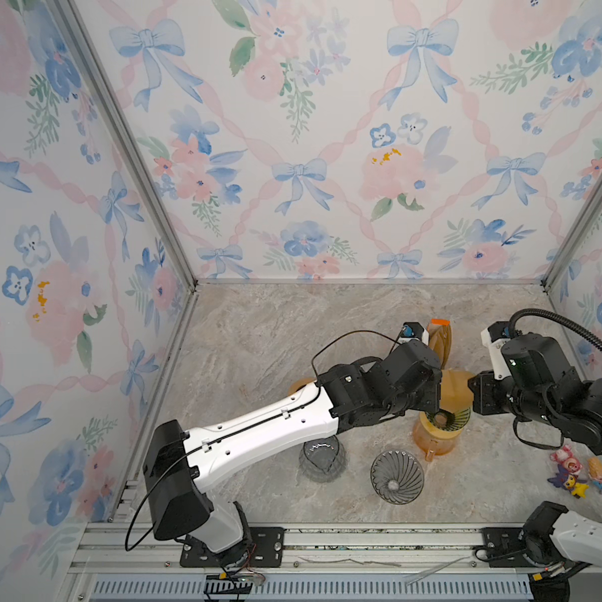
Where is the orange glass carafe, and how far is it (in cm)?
(432, 441), 83.4 cm
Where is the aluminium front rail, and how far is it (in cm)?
(307, 563), 74.3 cm
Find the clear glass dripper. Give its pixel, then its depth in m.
(399, 478), 0.823 m
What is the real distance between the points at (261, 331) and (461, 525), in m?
0.714
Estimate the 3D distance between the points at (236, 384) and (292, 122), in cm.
67.5
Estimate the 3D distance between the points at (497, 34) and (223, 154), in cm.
67.6
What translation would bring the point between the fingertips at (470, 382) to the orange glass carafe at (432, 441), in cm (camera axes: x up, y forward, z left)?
-15.4, 13.4, 4.0
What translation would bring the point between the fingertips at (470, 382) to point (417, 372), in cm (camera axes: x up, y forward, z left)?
4.2, -18.2, 13.2
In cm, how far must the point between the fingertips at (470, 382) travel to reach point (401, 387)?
22.9
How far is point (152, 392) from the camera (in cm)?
103.8
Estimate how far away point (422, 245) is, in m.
1.179
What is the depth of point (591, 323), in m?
1.082
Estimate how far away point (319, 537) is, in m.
0.781
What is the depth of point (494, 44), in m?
0.785
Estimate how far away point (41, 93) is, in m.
0.673
